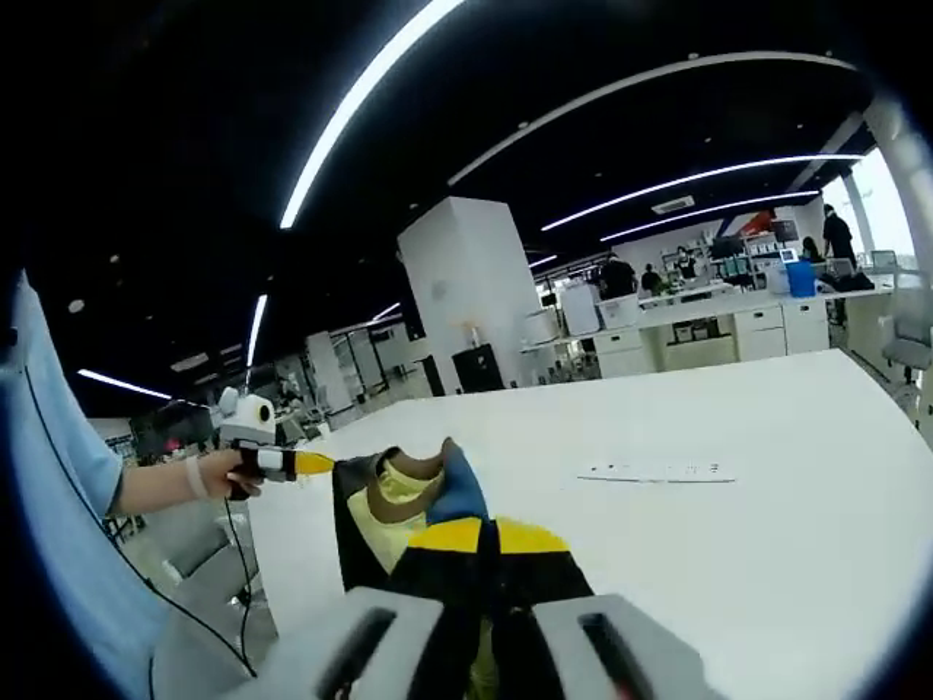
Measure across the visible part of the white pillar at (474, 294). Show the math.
Actual size ≈ 138.5 cm
Endpoints: (419, 312), (532, 277)
Size in pixels = sqrt((532 - 419)^2 + (312 - 277)^2) = 118 px
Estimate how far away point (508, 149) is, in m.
2.413
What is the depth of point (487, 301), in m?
2.976
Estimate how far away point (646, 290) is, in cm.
473.9
